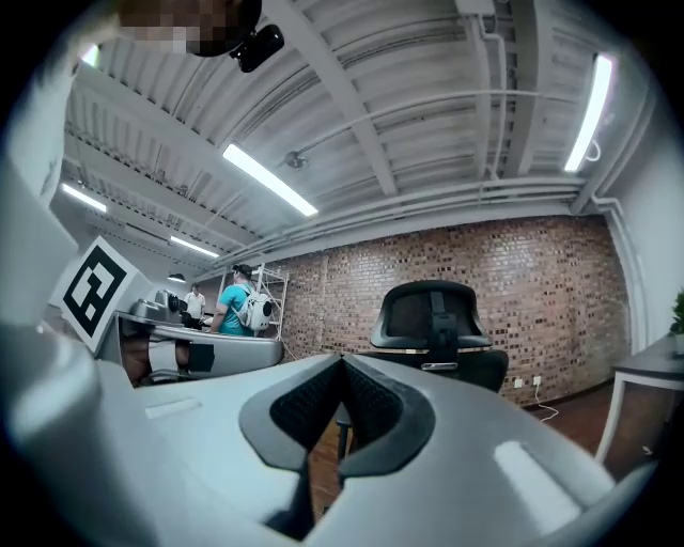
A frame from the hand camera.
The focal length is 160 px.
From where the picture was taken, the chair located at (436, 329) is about 1.1 ft away.
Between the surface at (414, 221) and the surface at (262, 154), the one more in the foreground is the surface at (262, 154).
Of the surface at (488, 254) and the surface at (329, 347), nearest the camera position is the surface at (488, 254).
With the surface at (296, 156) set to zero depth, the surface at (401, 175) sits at 2.1 ft.
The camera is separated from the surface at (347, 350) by 6.8 ft.
